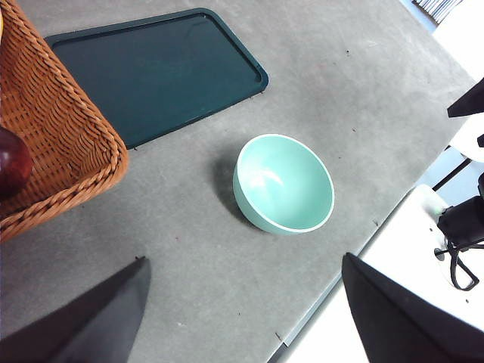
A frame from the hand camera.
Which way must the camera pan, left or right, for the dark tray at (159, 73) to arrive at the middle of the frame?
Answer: left
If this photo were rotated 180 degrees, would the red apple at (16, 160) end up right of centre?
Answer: yes
